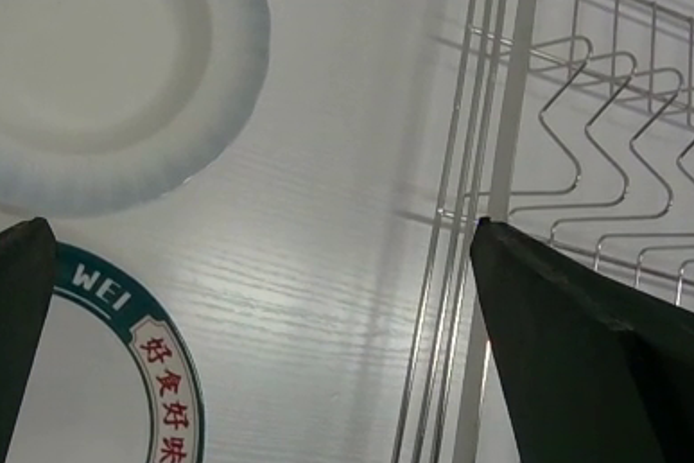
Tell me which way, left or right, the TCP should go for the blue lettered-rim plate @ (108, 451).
left
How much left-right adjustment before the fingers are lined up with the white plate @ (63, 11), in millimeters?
104 millimeters left
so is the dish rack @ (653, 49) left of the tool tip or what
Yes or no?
no
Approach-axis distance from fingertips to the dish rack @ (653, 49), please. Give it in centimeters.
26.5 centimeters
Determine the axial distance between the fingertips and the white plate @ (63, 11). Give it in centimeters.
19.3 centimeters
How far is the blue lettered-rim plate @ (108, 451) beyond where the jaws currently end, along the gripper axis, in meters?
0.017 meters
